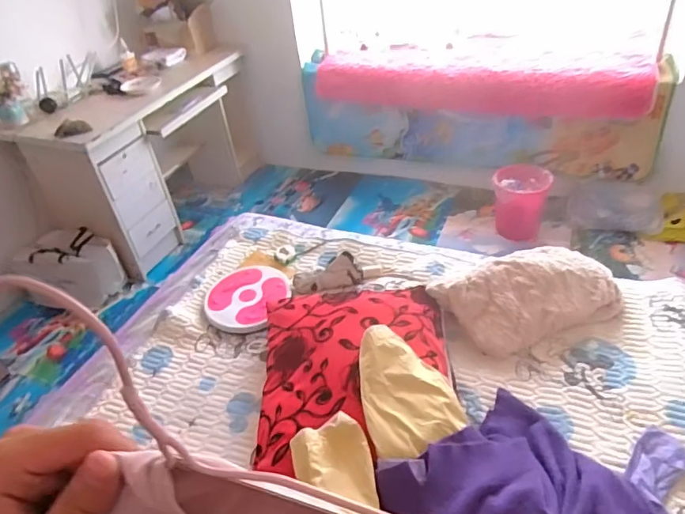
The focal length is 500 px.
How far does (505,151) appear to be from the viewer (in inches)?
96.49

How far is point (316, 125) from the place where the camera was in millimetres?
2641

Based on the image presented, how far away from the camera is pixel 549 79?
2196mm

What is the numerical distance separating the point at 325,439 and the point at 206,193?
198.9cm

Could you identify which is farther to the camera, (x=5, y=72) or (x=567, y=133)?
(x=567, y=133)

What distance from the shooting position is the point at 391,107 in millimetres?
2496

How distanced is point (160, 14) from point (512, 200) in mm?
1859

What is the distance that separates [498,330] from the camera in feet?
4.15

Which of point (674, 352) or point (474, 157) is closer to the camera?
point (674, 352)

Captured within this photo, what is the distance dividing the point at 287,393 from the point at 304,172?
1.96 metres

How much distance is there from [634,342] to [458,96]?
152.3 cm

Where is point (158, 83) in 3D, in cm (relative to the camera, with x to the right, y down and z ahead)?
(-80.4, -75.9, 219.3)

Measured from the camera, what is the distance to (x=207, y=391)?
125.4 centimetres

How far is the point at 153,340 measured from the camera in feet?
4.52

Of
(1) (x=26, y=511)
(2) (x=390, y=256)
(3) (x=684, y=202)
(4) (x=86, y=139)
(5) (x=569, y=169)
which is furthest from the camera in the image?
(5) (x=569, y=169)

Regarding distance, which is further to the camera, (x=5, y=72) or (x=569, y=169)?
(x=569, y=169)

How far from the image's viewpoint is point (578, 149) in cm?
227.5

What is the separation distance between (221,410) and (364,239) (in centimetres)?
71.6

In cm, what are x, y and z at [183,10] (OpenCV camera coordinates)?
(-78.0, -121.3, 246.7)

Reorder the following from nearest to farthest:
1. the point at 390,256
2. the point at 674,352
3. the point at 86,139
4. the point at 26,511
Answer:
1. the point at 26,511
2. the point at 674,352
3. the point at 390,256
4. the point at 86,139

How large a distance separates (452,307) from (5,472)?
117.5cm

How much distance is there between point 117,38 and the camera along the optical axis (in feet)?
7.63

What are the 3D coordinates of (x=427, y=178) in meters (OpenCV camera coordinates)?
(0.456, -0.422, 2.691)
